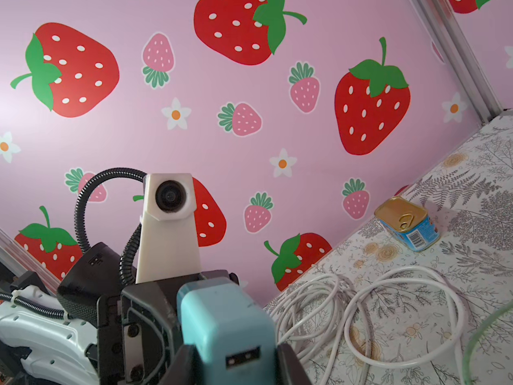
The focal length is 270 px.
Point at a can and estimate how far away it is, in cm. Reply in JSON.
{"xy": [405, 218], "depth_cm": 45.4}
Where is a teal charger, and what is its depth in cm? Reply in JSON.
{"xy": [226, 325], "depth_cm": 8.7}
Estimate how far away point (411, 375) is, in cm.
32.8
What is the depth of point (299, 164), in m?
0.64
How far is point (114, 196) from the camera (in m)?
0.64
